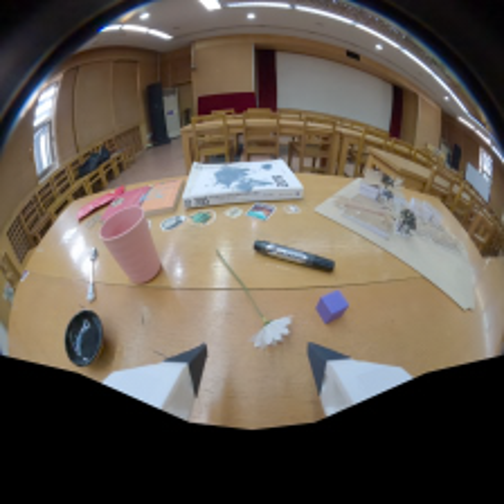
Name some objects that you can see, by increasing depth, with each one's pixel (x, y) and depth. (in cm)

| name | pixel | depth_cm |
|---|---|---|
| white flower | [273, 331] | 20.8 |
| pink cup | [127, 235] | 21.6 |
| purple cube | [331, 307] | 22.2 |
| black marker | [268, 248] | 31.5 |
| small sticker | [174, 221] | 40.4 |
| small sticker | [208, 217] | 41.1 |
| small sticker | [232, 212] | 42.1 |
| small sticker | [259, 210] | 42.7 |
| orange booklet | [163, 196] | 46.4 |
| white book | [208, 183] | 47.0 |
| red packet | [97, 203] | 50.0 |
| wooden chair | [259, 127] | 185.2 |
| wooden chair | [210, 133] | 189.4 |
| wooden chair | [313, 140] | 205.0 |

